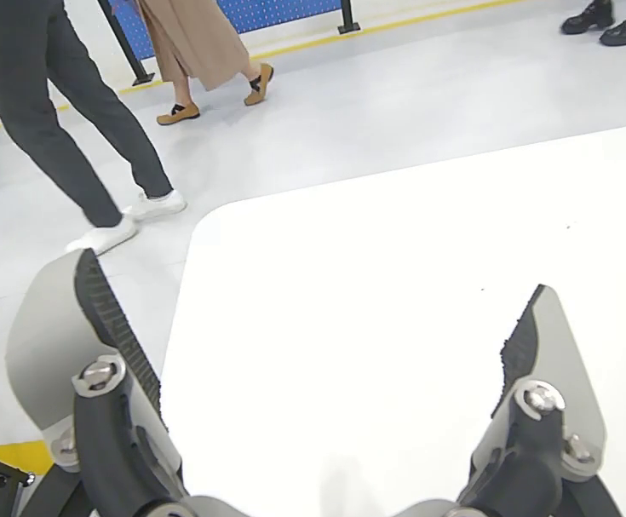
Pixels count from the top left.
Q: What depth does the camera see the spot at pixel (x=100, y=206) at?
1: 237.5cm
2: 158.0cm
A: 2
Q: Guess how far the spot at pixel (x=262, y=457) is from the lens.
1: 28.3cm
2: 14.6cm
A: 1
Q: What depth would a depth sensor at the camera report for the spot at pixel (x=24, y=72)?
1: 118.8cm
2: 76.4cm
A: 1
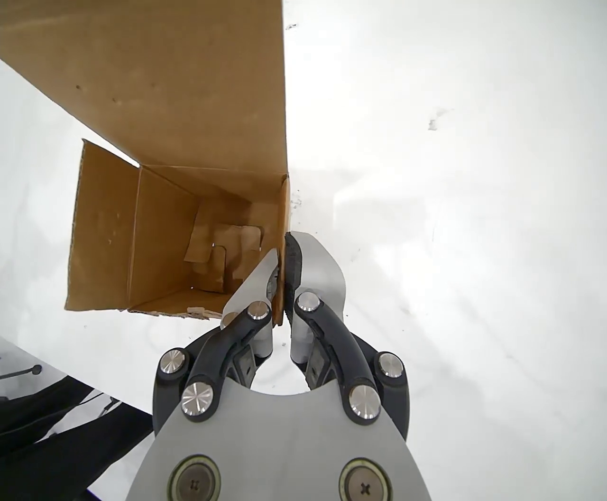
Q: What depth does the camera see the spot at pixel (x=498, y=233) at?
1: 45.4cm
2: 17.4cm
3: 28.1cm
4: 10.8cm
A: 2
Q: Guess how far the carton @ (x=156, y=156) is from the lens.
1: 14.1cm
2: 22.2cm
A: 1
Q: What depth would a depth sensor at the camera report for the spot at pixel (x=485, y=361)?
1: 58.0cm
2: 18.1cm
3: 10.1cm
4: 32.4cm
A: 2
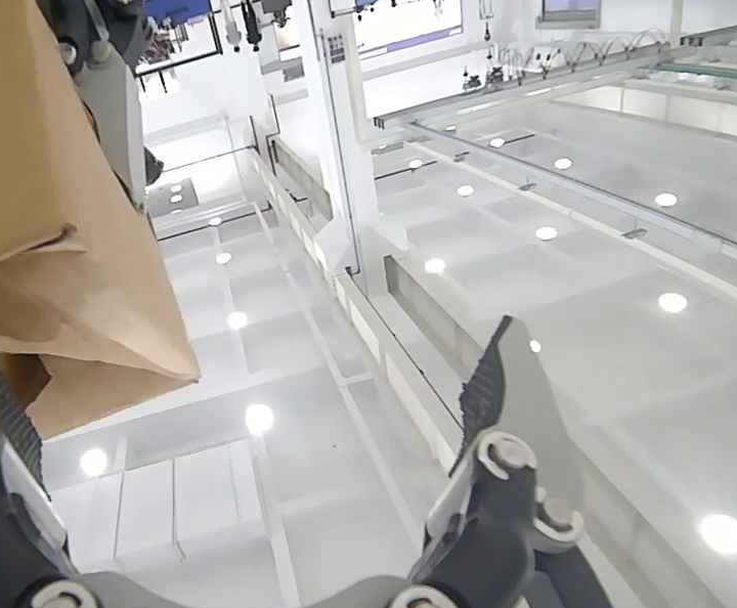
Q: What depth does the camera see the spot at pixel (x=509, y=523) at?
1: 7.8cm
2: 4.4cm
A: 1
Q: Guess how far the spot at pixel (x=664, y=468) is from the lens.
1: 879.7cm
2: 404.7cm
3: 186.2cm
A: 2
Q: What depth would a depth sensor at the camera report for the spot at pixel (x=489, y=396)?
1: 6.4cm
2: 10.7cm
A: 2
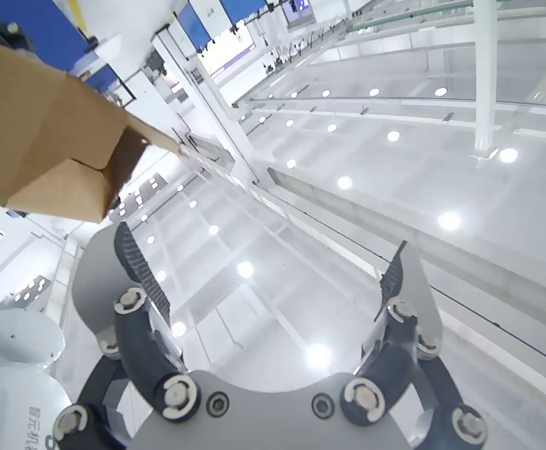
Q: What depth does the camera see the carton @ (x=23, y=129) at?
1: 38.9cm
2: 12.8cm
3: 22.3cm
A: 2
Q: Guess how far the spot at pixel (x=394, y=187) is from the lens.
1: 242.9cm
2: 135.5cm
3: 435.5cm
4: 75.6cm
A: 3
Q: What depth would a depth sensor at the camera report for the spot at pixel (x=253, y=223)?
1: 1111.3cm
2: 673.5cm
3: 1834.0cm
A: 2
